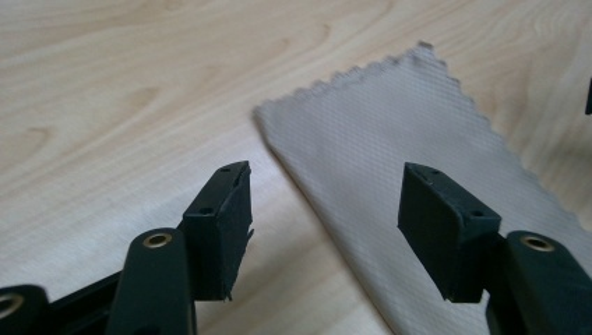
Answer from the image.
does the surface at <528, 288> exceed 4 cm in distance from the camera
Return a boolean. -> True
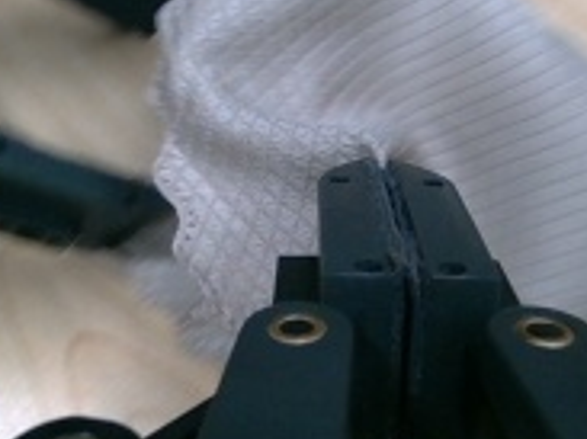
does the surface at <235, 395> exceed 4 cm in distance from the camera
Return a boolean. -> True
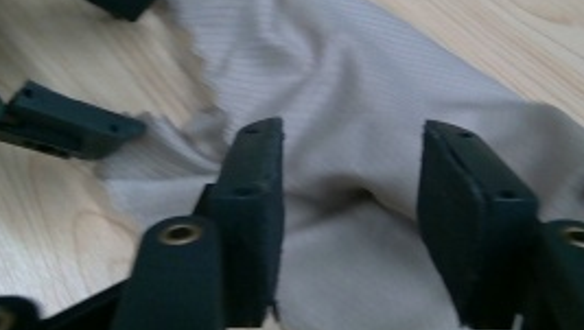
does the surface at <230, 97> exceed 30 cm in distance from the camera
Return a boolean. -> False
